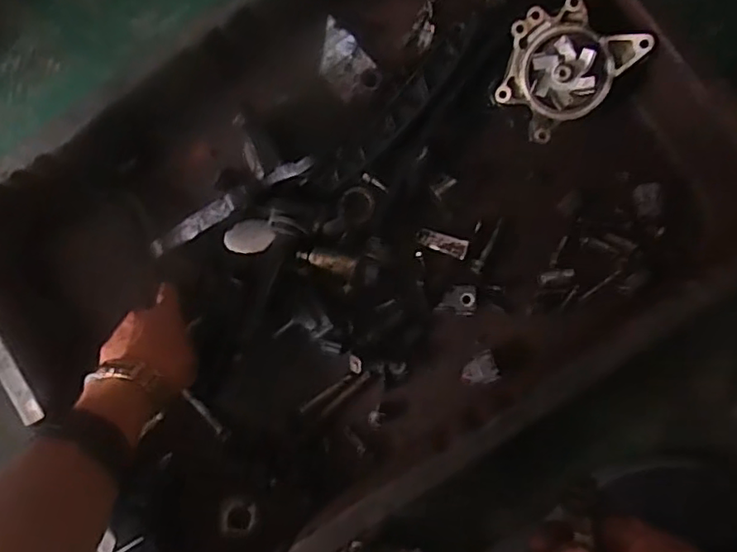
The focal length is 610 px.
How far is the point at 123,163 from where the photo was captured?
0.61 meters

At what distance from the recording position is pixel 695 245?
1.742ft

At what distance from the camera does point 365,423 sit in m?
0.58

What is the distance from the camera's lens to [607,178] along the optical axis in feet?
1.85

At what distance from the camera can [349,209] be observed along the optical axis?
1.959 ft

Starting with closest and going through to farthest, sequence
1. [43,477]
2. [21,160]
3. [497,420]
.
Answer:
[43,477] < [497,420] < [21,160]

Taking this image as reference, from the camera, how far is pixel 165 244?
59.1 centimetres

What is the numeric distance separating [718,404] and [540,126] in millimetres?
308

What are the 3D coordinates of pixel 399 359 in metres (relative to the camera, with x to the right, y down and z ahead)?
(0.030, 0.080, 0.581)

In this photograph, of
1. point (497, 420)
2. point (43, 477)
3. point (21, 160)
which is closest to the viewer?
point (43, 477)

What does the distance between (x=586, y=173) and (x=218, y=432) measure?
0.43 m

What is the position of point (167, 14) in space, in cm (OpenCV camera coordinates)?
(-20.5, -26.8, 63.9)

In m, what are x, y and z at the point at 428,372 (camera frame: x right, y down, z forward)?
(0.058, 0.092, 0.582)

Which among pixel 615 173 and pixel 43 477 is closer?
pixel 43 477

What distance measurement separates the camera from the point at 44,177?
569mm

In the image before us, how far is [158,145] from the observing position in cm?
61.8

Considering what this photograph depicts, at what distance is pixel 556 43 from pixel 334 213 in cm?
24.5

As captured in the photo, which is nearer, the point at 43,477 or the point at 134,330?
the point at 43,477

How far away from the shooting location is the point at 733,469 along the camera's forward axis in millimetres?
575

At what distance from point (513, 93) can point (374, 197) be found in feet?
0.52

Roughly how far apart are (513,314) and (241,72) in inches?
13.59

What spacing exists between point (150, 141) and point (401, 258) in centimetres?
27.3

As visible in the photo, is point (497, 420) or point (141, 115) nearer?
point (497, 420)
